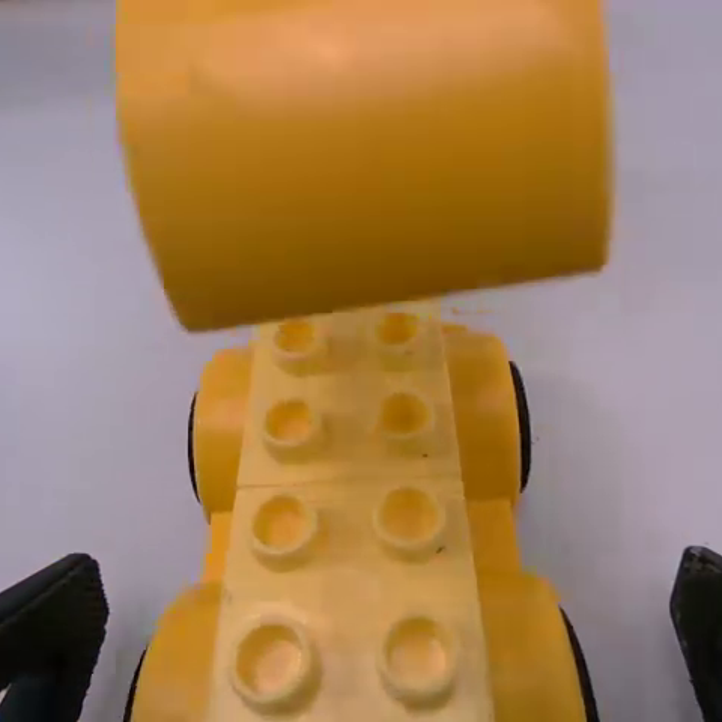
(1) How far off is the yellow block at <331, 154> from the fingertips in each gripper direction, in mm? A rough figure will do.
Solution: left: 4, up: 68, back: 27
